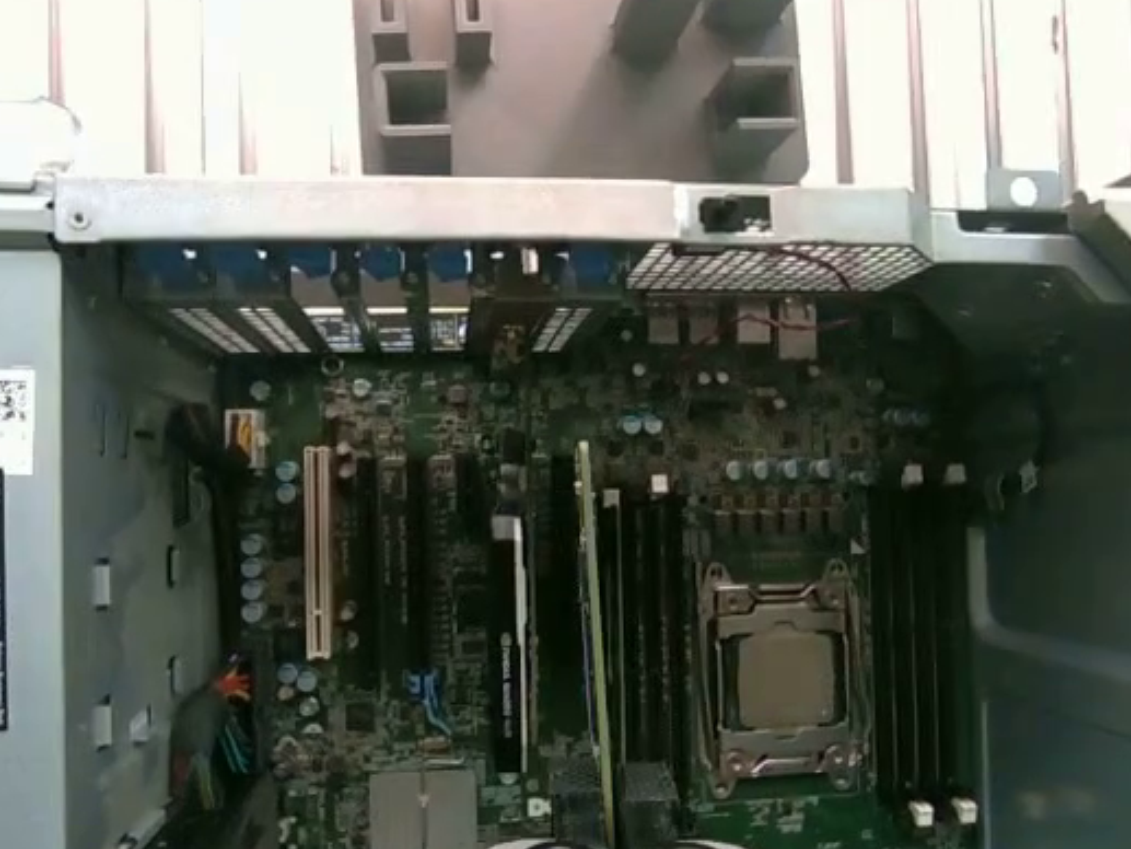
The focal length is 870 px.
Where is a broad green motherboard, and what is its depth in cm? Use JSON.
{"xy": [777, 535], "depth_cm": 38.6}
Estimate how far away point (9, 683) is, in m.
0.210
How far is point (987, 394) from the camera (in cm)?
37.7
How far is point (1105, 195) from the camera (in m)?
0.254
